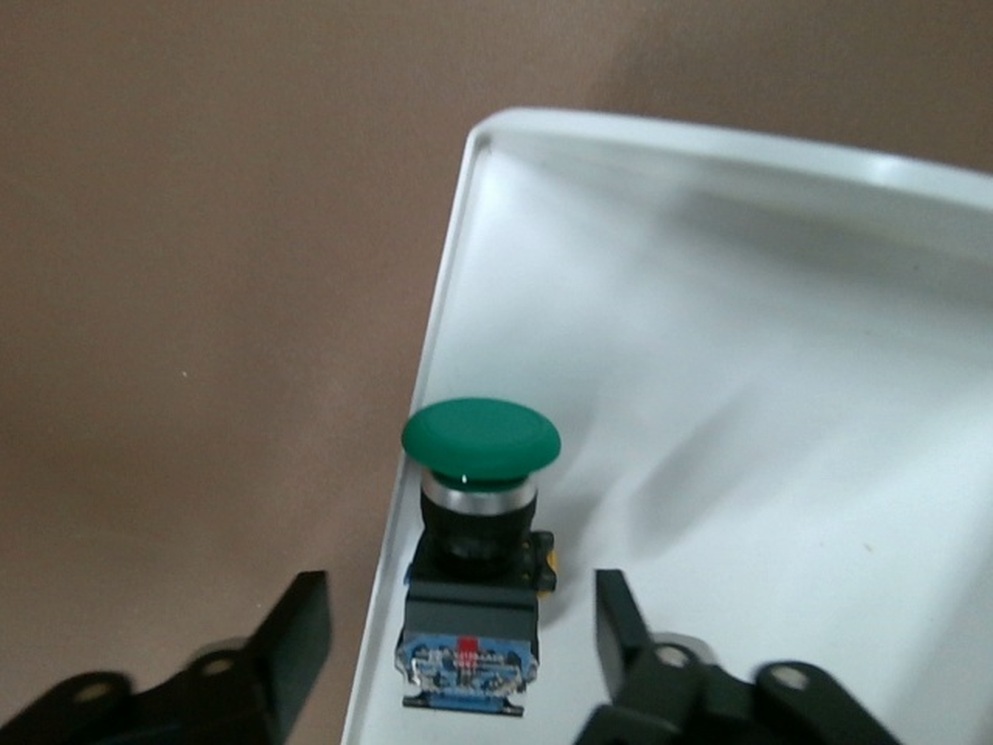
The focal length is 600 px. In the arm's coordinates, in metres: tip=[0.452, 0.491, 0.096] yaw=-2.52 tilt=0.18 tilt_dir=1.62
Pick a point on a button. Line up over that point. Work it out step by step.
Button: pixel (478, 544)
Going straight down, the gripper lands at: (460, 593)
Offset right in the image ~ 0.007 m
Offset up in the image ~ 0.026 m
Image right, in the arm's axes = (cos(yaw), sin(yaw)) = (cos(-2.52), sin(-2.52)) = (-0.813, -0.582)
Image up, in the arm's axes = (-sin(yaw), cos(yaw)) = (0.582, -0.813)
Move = offset right * image right + offset up * image up = 0.007 * (-0.813, -0.582) + 0.026 * (0.582, -0.813) = (0.009, -0.025) m
Goal = tip + move = (0.452, 0.491) + (0.009, -0.025) = (0.461, 0.466) m
Distance to move = sqrt(0.009**2 + (-0.025)**2) = 0.027 m
Lined up to begin with (within 0.02 m)? 0.027 >= 0.02, so no
